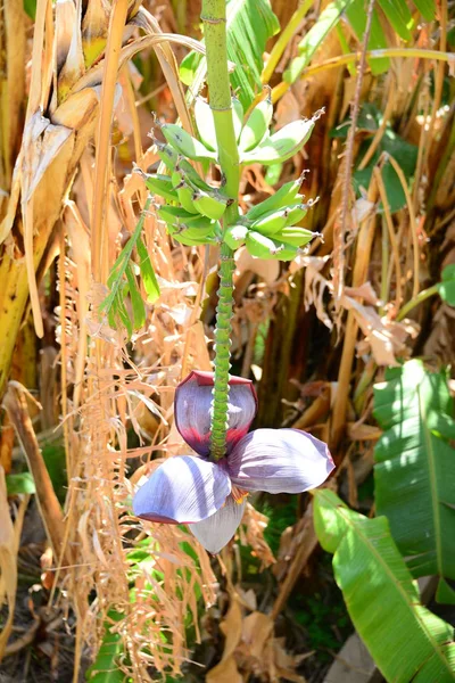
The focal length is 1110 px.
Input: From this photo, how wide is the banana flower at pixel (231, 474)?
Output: 0.27 metres.
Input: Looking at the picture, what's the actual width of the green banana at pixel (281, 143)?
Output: 0.04 metres.
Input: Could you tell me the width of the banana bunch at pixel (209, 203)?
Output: 0.23 metres.
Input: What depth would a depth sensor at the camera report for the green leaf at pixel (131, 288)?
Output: 1.78 metres.
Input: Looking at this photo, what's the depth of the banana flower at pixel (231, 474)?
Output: 1.55 metres.
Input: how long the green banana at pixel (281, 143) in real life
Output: 0.12 metres.
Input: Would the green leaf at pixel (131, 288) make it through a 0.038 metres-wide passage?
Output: No.
